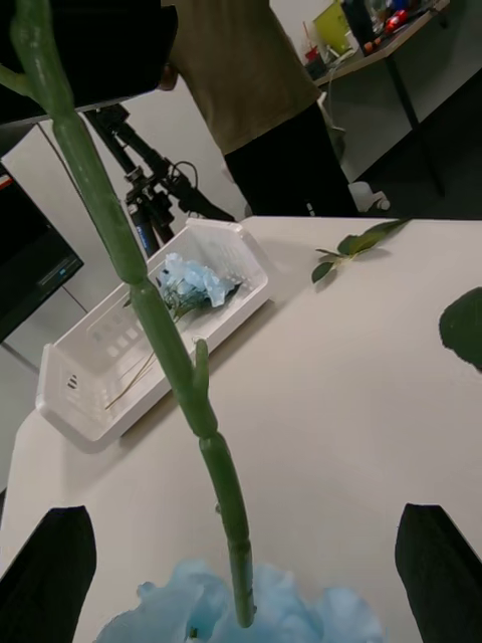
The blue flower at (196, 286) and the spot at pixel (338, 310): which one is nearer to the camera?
It's the spot at pixel (338, 310).
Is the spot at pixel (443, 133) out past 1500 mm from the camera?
yep
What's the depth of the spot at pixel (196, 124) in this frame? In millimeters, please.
Roughly 2053 mm.
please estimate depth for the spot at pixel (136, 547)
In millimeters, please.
It's 391 mm away.
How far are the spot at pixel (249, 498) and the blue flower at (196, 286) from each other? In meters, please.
approx 0.363 m
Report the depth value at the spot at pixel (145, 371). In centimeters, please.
It's 65.3 cm away.
